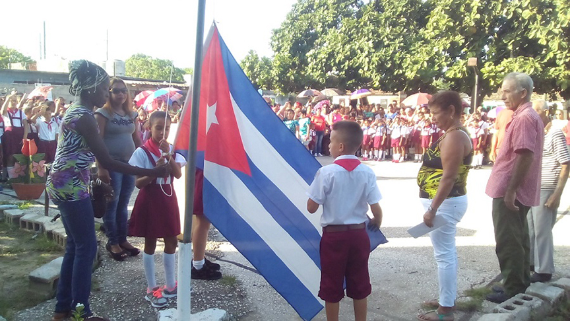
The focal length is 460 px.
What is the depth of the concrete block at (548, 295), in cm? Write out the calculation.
Edge pixels: (530, 284), (562, 299)
True size ~ 29.3 cm
Size in the image = sqrt((562 - 530)**2 + (299 - 284)**2) = 35 px
Depth = focal length * true size / size in the image = 460 * 29.3 / 35 = 385.1 cm
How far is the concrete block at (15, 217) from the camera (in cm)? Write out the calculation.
Edge pixels: (3, 213), (25, 213)
True size ~ 30.2 cm
Size in the image = 25 - 3 = 22 px
Depth = focal length * true size / size in the image = 460 * 30.2 / 22 = 631.5 cm
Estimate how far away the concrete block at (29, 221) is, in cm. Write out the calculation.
Edge pixels: (21, 217), (40, 216)
True size ~ 25.9 cm
Size in the image = sqrt((40 - 21)**2 + (217 - 216)**2) = 19 px
Depth = focal length * true size / size in the image = 460 * 25.9 / 19 = 627.1 cm
